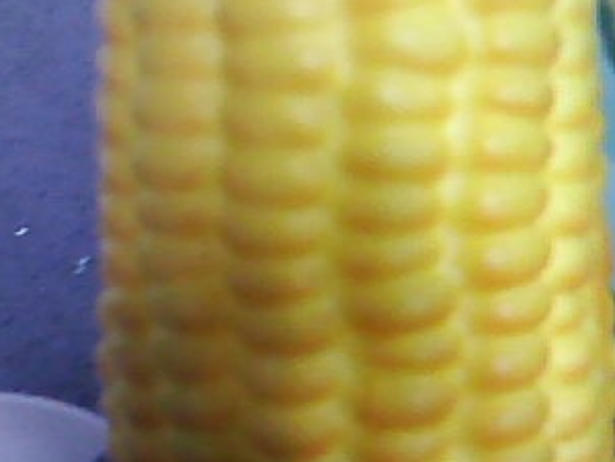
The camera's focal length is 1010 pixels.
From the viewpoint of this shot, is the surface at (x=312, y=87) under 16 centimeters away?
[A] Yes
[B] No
[A] Yes
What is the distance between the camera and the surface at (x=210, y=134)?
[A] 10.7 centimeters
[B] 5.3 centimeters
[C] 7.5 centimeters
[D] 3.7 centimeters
[C] 7.5 centimeters
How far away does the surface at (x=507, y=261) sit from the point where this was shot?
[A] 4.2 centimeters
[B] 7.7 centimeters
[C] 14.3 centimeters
[B] 7.7 centimeters
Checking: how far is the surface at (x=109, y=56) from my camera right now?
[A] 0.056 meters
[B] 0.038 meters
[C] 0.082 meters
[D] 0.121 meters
[C] 0.082 meters
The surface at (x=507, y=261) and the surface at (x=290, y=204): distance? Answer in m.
0.017 meters.
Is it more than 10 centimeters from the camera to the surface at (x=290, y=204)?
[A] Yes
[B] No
[B] No
